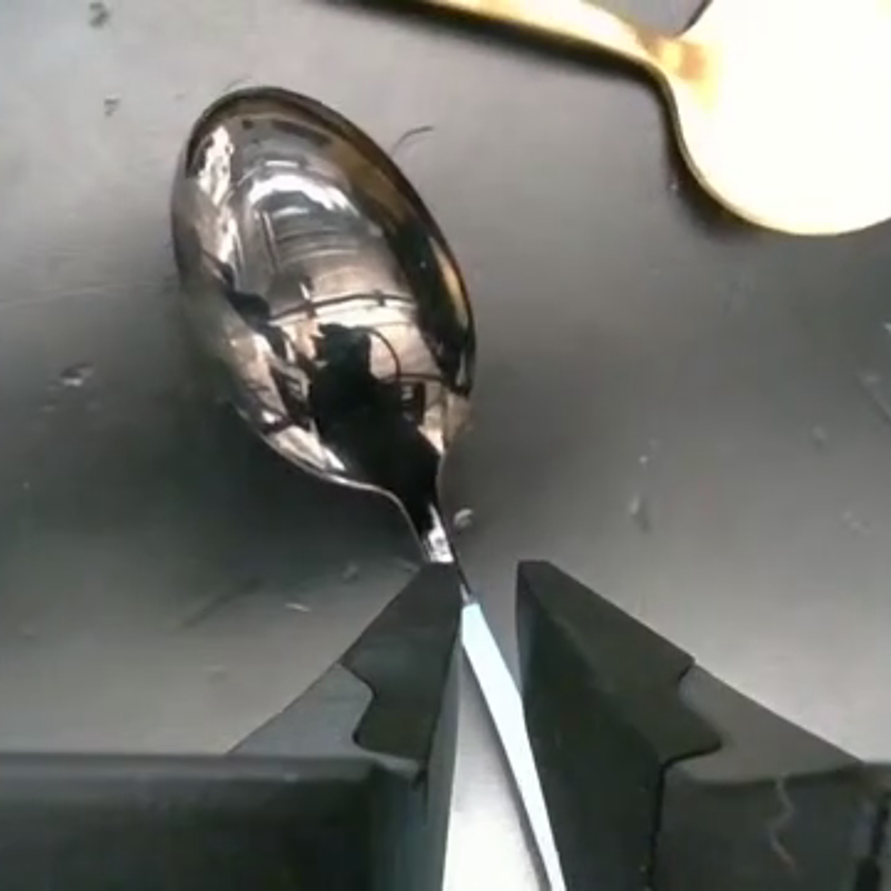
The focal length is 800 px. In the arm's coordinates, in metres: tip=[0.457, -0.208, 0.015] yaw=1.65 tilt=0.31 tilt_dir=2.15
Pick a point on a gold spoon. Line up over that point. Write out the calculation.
Gold spoon: at (798, 90)
Going straight down, the gripper lands at: (448, 559)
Error right in the picture ≈ 0.051 m
Error up in the picture ≈ 0.069 m
Picture right, in the arm's axes = (cos(yaw), sin(yaw)) = (cos(1.65), sin(1.65)) = (-0.079, 0.997)
Picture up, in the arm's axes = (-sin(yaw), cos(yaw)) = (-0.997, -0.079)
Move = error right * picture right + error up * picture up = 0.051 * (-0.079, 0.997) + 0.069 * (-0.997, -0.079) = (-0.073, 0.045) m
Goal = tip + move = (0.457, -0.208) + (-0.073, 0.045) = (0.384, -0.163) m
Length of the move = sqrt((-0.073)^2 + 0.045^2) = 0.086 m
Lined up before moving (within 0.02 m)? 0.086 >= 0.02, so no
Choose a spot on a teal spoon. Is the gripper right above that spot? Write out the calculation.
Teal spoon: at (327, 313)
Going straight down, the gripper lands at: (448, 559)
Error right in the picture ≈ -0.020 m
Error up in the picture ≈ 0.038 m
Picture right, in the arm's axes = (cos(yaw), sin(yaw)) = (cos(1.65), sin(1.65)) = (-0.079, 0.997)
Picture up, in the arm's axes = (-sin(yaw), cos(yaw)) = (-0.997, -0.079)
Move = error right * picture right + error up * picture up = -0.020 * (-0.079, 0.997) + 0.038 * (-0.997, -0.079) = (-0.036, -0.023) m
Goal = tip + move = (0.457, -0.208) + (-0.036, -0.023) = (0.421, -0.231) m
Length of the move = sqrt((-0.036)^2 + (-0.023)^2) = 0.043 m
Lined up (within 0.02 m)? 0.043 >= 0.02, so no
